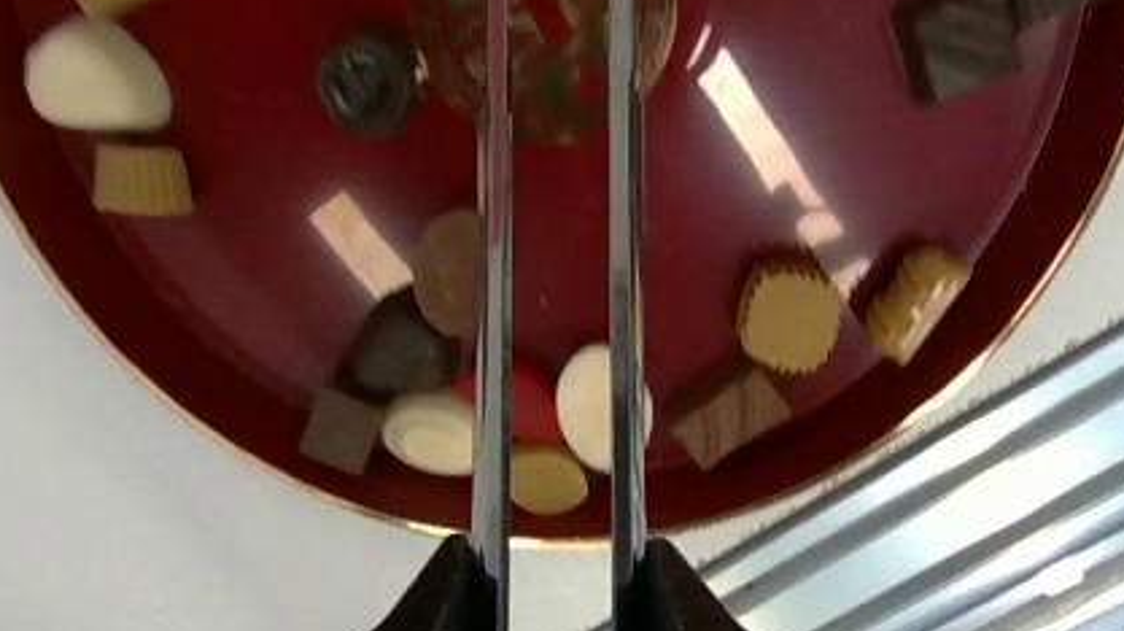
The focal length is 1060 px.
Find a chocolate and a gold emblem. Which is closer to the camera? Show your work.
Chocolate: pixel (397, 357), depth ≈ 30.4 cm
Gold emblem: pixel (559, 20), depth ≈ 27.6 cm
Depths: 27.6 < 30.4
Answer: gold emblem
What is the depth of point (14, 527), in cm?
35.7
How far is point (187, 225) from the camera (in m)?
0.306
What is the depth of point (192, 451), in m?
0.342
